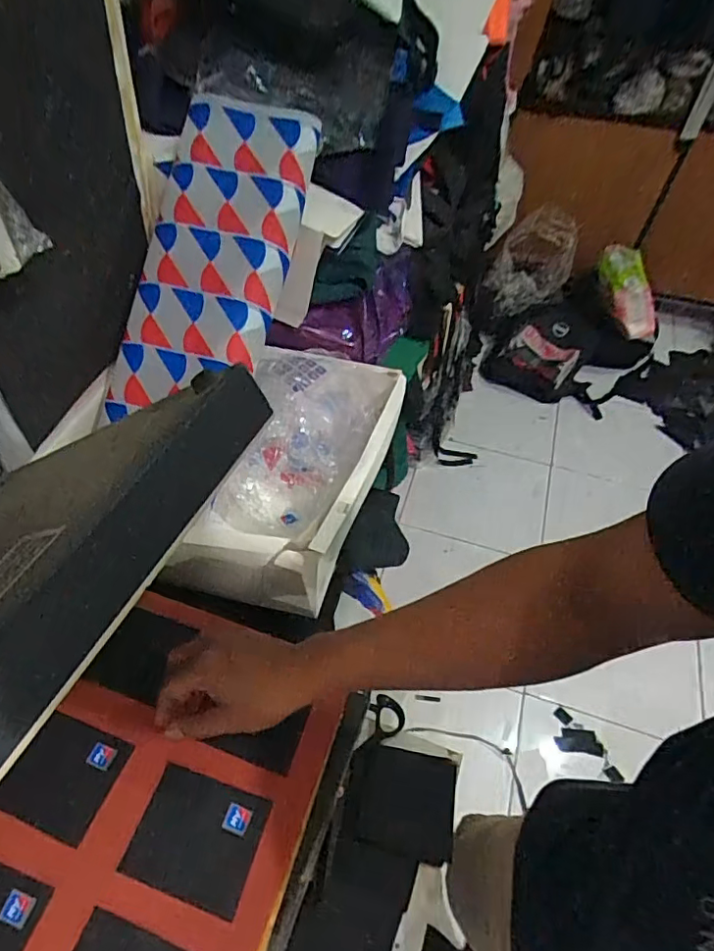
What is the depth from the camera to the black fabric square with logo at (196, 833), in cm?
46.0
